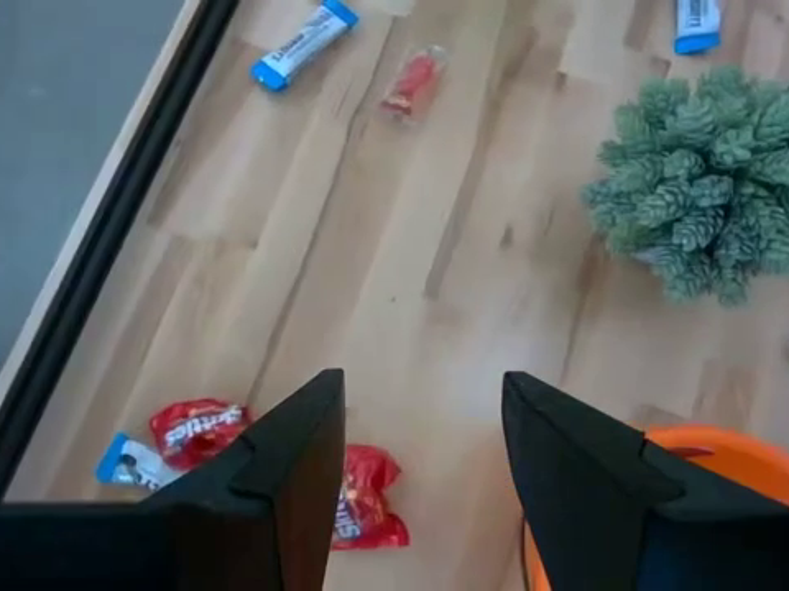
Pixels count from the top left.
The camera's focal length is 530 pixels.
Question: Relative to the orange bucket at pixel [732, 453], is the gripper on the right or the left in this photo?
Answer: left

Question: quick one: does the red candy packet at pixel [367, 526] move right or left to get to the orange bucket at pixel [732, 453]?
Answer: right

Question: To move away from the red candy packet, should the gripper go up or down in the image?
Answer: up

